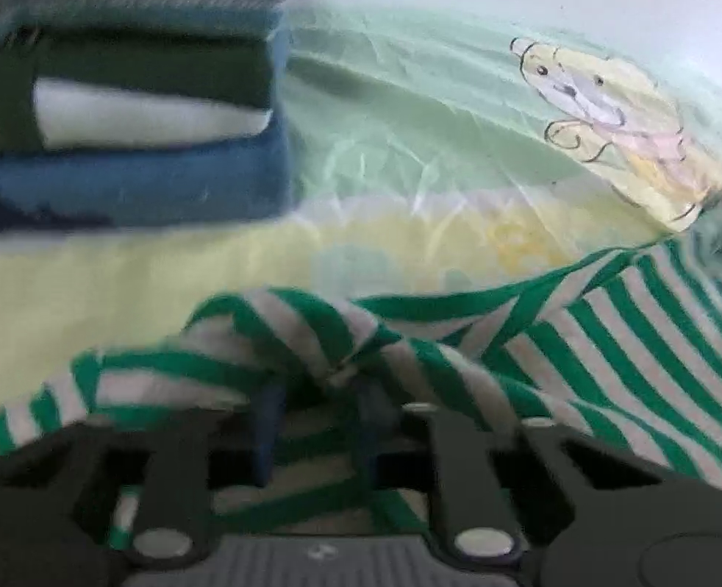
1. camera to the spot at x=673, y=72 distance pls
45.5 cm
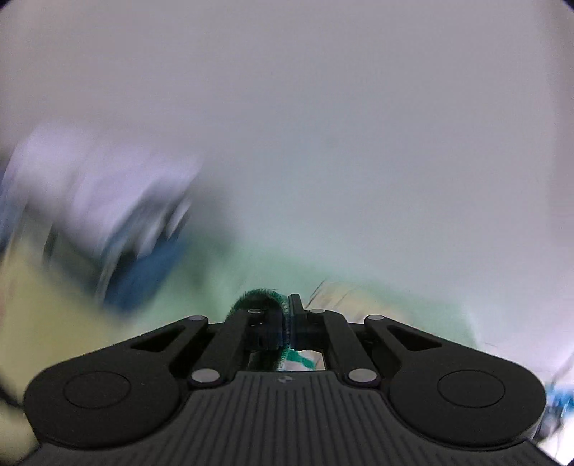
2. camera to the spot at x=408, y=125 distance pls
30.0 cm
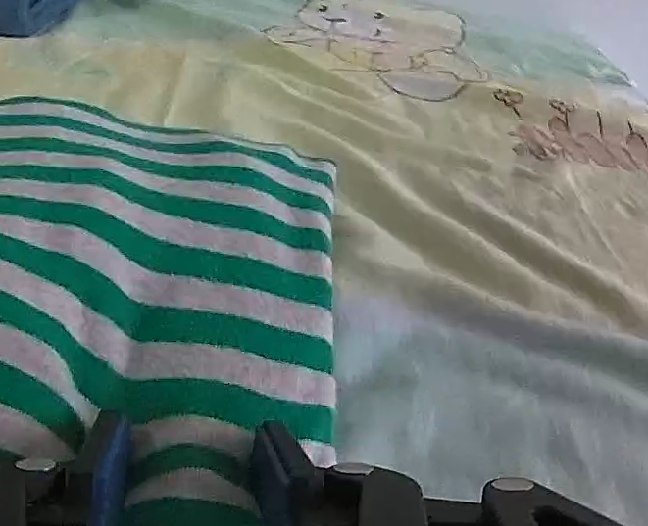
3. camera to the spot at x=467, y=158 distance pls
39.5 cm
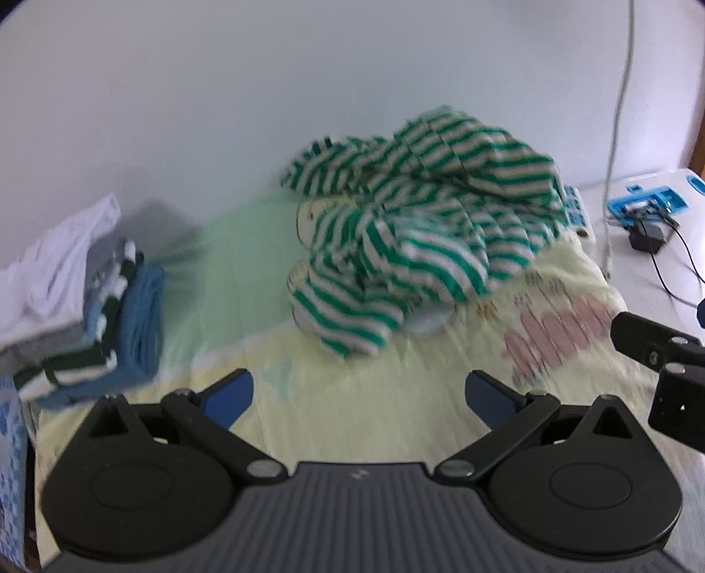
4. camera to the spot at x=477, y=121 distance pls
29.2 cm
